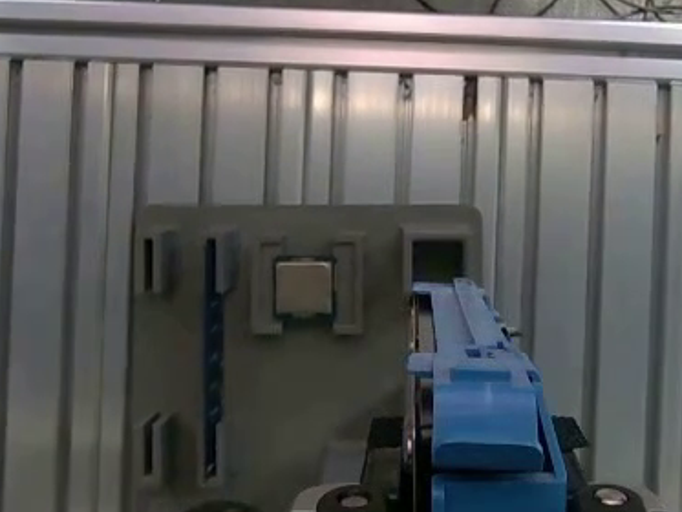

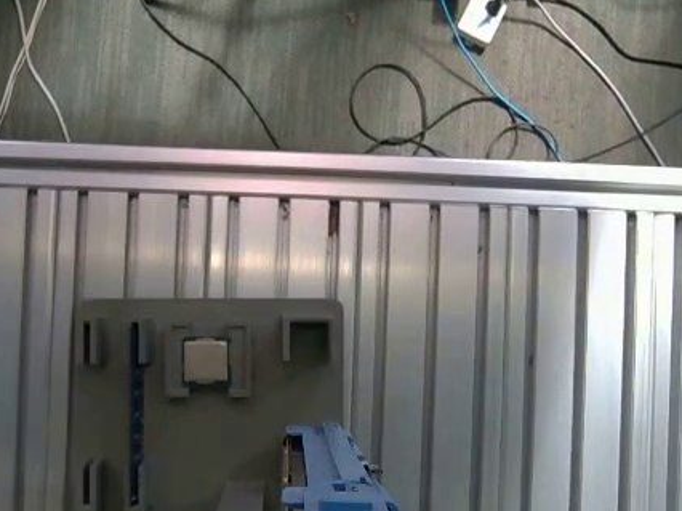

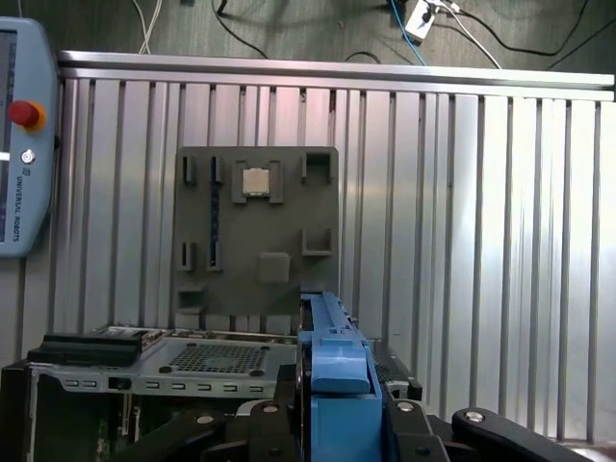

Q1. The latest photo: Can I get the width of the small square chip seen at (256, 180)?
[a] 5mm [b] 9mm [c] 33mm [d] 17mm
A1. c

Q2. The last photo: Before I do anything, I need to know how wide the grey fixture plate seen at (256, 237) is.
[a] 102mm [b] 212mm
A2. b

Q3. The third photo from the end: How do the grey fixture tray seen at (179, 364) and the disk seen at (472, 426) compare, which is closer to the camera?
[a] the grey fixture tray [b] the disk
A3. b

